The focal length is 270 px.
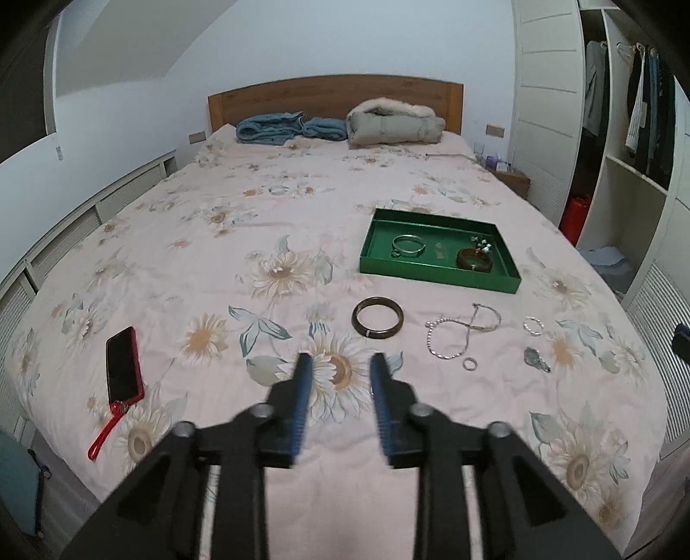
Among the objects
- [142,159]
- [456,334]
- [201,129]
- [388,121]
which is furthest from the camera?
[201,129]

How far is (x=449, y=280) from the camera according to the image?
16.92 inches

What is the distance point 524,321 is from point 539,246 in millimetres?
302

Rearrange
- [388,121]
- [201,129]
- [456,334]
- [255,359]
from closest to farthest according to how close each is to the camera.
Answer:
1. [255,359]
2. [456,334]
3. [388,121]
4. [201,129]

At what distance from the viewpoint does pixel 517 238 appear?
55.8cm

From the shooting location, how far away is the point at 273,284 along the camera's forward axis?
44.3cm

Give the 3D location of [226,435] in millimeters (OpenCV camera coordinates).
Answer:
(-33, 42, 63)

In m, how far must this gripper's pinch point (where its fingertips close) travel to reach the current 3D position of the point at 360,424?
0.179

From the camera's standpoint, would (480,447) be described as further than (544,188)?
No

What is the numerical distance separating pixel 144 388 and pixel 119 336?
153 mm

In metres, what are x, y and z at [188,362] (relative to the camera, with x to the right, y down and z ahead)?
(-0.217, 0.103, 0.320)

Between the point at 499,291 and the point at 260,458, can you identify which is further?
the point at 499,291

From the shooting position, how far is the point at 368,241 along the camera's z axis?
52.8 cm

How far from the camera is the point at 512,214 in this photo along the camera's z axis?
678mm

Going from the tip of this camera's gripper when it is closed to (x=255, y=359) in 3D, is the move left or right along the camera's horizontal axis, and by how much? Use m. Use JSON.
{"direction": "left", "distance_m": 0.114}

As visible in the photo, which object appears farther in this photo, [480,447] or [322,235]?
[322,235]

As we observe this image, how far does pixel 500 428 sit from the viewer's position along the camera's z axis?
6.3 centimetres

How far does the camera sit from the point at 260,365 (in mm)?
321

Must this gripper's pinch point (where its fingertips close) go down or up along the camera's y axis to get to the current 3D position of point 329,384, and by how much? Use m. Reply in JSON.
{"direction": "down", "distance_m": 0.079}

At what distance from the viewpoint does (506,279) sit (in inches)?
15.78

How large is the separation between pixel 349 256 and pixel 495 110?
1.976m

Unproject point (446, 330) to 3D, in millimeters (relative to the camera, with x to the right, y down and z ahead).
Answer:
(151, 59, 360)

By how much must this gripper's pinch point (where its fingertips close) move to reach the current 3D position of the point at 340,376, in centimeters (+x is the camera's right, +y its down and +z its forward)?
(-0.1, 7.1, 18.1)

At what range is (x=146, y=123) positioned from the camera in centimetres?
131.0

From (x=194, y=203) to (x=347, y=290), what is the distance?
0.741m

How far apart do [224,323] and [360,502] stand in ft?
1.016

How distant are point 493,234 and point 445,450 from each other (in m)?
0.617
